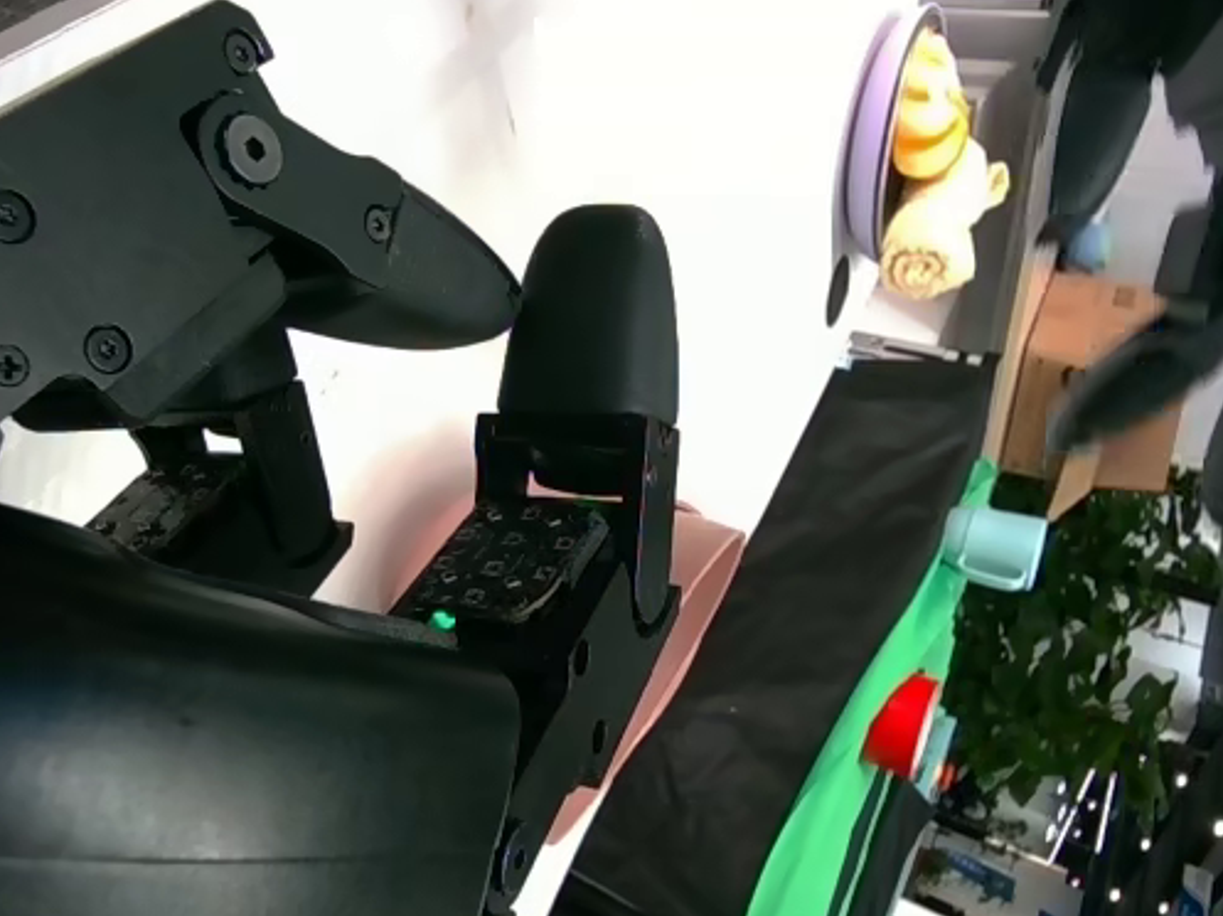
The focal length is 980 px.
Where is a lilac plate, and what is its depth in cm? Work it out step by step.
Location: (869, 178)
Opposite edges: (852, 235), (915, 7)
Apparent span = √((915 − 852)² + (235 − 7)²) = 237 px
Physical span ≈ 16.0 cm
Distance from the camera = focal length × physical span ÷ apparent span = 980 × 16.0 ÷ 237 = 66.2 cm
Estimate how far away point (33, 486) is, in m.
0.218
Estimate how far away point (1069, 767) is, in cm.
343.9
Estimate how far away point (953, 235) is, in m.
0.674
